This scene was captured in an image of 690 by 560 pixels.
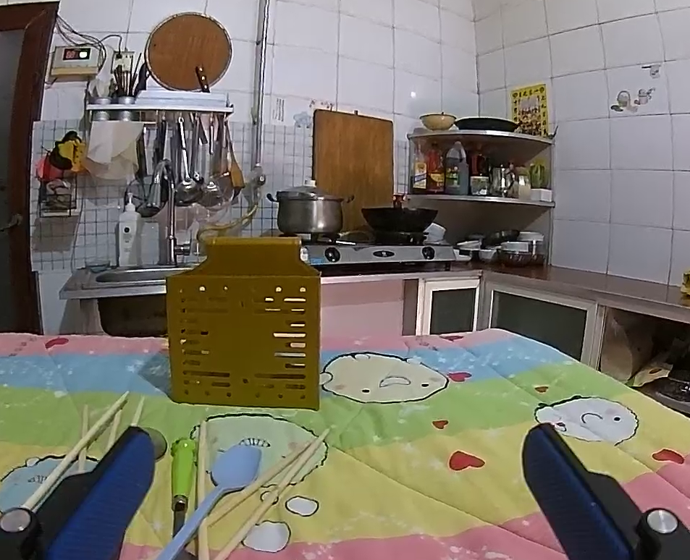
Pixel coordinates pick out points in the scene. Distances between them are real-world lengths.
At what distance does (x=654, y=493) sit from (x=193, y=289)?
0.424 m

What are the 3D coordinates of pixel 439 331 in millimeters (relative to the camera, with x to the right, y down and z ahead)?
(365, 196, 1696)

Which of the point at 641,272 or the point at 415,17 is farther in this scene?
the point at 415,17

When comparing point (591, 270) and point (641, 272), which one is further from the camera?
point (591, 270)

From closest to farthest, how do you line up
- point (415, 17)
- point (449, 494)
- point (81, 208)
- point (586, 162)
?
point (449, 494), point (81, 208), point (586, 162), point (415, 17)

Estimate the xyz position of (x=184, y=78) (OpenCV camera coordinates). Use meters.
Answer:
(-0.651, -0.831, 1.613)

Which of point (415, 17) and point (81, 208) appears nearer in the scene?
point (81, 208)

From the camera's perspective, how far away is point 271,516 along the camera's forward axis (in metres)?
0.246

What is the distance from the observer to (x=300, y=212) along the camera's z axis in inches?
61.70

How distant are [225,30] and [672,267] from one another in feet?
7.033

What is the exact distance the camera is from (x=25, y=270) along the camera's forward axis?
142.1 cm

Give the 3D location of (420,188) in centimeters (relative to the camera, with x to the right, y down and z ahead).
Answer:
(37.9, -46.2, 219.8)

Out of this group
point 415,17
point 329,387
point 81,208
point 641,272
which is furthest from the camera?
point 415,17

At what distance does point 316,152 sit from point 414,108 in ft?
2.120

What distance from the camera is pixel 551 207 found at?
2.058 metres

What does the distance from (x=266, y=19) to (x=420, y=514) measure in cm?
203.1

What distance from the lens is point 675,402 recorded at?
3.481 feet

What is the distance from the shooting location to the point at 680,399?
1055 millimetres

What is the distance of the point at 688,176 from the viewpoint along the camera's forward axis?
1407 millimetres

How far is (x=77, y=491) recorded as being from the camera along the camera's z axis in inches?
2.78

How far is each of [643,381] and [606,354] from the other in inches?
7.11

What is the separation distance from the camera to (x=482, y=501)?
0.845ft

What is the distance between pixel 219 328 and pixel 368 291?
1166 mm
